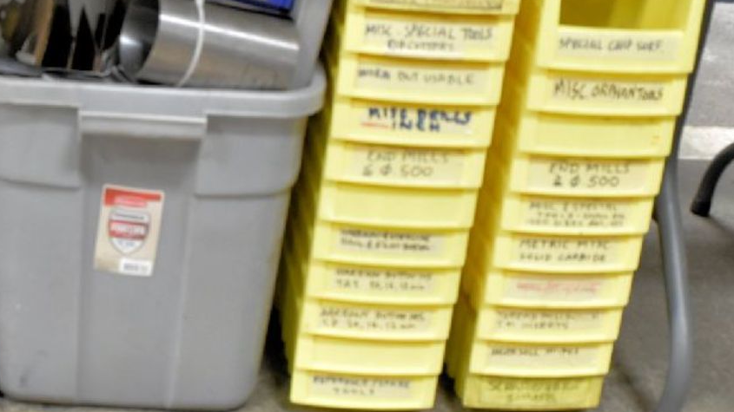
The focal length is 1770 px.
Where along the depth axis is the stainless steel cylinder @ (204, 42), counting from the camera in metres?
=> 1.9 metres
will need to grip the stainless steel cylinder @ (204, 42), how wide is it
(in metres)
=> 0.1 metres
Figure out the length of the stainless steel cylinder @ (204, 42). (in metres)
=> 0.2 metres
